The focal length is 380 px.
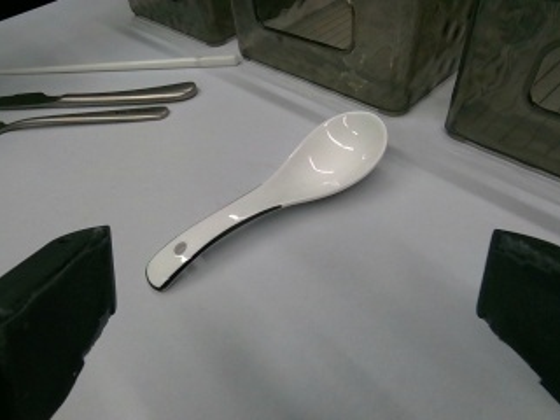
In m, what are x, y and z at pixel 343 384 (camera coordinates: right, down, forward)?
(0.022, 0.060, 0.132)

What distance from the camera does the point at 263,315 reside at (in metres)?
0.152

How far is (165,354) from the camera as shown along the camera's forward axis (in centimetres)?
14.6

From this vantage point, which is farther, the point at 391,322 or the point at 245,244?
the point at 245,244

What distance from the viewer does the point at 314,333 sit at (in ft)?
0.477

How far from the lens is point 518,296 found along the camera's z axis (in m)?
0.080

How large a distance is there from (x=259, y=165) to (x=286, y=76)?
3.71 inches

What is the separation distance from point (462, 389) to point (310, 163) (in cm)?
11.8

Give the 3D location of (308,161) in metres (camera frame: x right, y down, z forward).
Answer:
(0.015, -0.025, 0.200)

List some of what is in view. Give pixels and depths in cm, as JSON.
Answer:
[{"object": "fork", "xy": [27, 121], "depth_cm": 27.1}, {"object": "white ceramic spoon", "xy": [282, 191], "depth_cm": 18.7}, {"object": "knife", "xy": [70, 97], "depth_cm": 28.7}]

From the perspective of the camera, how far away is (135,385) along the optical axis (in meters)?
0.139

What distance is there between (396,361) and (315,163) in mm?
103

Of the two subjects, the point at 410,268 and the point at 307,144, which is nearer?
the point at 410,268

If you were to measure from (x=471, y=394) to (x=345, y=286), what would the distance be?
55 millimetres

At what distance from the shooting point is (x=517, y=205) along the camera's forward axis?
0.175 meters

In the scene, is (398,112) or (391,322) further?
(398,112)

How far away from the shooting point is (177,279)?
169 millimetres

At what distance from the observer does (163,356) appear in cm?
14.5
